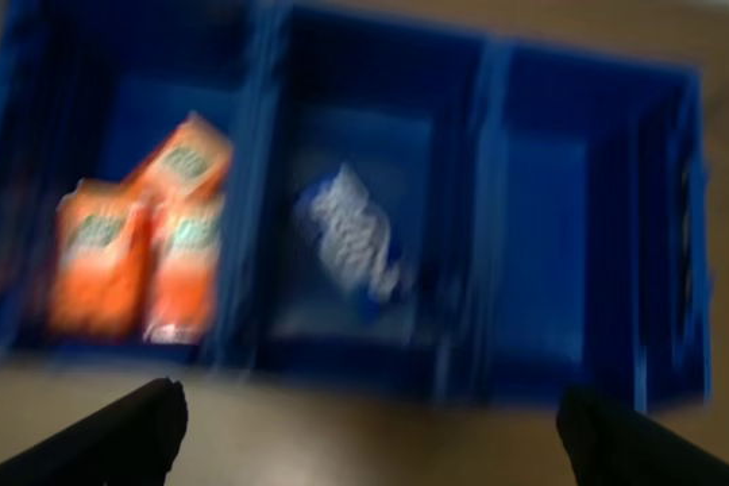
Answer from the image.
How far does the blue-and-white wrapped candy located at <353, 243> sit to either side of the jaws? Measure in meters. left by 0.015 meters
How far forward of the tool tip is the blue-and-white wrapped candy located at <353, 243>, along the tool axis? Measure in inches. about 5.2 inches
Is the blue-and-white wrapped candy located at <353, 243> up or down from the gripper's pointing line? down
